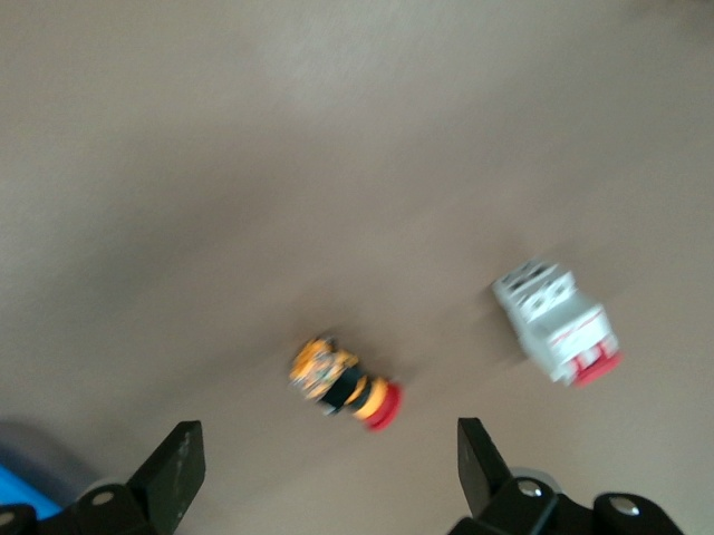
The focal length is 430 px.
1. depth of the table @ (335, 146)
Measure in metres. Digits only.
0.268
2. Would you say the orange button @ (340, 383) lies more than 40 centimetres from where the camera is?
No
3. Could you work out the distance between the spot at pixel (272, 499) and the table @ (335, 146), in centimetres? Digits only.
28.8
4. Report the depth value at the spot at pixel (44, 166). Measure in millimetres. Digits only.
242
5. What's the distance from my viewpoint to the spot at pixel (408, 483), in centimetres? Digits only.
37.8
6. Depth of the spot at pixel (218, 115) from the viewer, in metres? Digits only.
0.250
